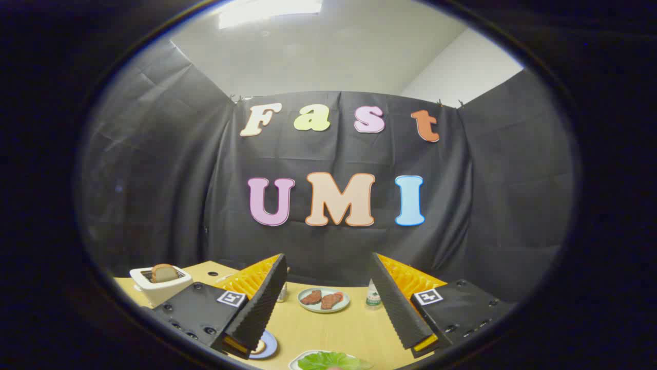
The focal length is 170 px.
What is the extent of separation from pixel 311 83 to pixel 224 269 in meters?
2.45

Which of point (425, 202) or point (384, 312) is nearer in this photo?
point (384, 312)

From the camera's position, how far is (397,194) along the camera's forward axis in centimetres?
84.8

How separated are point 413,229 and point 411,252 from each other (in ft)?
0.46

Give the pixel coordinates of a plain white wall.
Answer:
(308, 56)

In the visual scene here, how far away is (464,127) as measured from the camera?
835 mm

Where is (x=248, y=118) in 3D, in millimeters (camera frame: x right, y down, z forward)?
(-660, -653, 1077)

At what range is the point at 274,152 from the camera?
977 millimetres

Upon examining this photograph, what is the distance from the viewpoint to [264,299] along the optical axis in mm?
75

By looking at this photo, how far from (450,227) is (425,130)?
0.71 m

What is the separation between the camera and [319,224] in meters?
0.86

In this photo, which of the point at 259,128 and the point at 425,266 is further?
the point at 259,128

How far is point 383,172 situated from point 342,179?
0.758ft

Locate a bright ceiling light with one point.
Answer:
(267, 10)

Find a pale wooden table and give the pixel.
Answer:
(334, 329)

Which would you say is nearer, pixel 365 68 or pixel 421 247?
pixel 421 247

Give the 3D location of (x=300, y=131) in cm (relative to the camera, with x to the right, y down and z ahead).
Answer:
(-20.4, -43.7, 99.0)

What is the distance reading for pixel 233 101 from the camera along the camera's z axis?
1127mm

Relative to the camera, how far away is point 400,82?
1887 mm

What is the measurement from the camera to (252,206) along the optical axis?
925mm
